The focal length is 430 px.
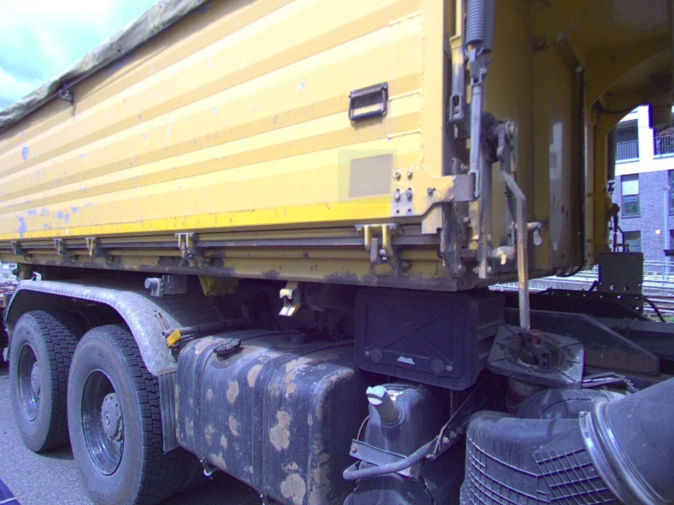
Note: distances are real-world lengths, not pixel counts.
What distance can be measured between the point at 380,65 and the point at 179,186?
1.24 meters

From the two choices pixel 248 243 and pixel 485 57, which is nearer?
pixel 485 57

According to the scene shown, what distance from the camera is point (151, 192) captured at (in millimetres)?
1691

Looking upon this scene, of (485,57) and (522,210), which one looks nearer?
(485,57)

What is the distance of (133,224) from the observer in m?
2.34

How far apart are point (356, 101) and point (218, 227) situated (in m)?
0.87

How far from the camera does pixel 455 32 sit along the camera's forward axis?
104 centimetres

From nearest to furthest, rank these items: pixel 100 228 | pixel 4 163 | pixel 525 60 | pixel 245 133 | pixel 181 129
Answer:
pixel 525 60
pixel 181 129
pixel 245 133
pixel 100 228
pixel 4 163

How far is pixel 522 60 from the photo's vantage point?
1.28 metres

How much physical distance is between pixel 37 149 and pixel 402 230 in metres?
2.83

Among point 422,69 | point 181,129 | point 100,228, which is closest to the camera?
point 422,69

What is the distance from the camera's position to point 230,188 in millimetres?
1870

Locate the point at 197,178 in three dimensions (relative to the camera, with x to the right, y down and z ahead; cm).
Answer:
(-64, -33, 192)

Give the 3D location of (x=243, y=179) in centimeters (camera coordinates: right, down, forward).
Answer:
(-42, -31, 186)

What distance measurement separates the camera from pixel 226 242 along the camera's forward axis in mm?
1551

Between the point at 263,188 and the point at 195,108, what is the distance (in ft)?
1.48

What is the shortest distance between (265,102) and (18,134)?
109 inches

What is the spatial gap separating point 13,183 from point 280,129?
114 inches

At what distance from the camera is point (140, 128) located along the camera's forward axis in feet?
5.57

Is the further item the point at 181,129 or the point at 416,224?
the point at 181,129

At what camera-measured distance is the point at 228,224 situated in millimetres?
1897

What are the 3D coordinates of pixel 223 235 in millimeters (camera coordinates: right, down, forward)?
(-428, -63, 1585)

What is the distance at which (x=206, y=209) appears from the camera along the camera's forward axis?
1912 millimetres
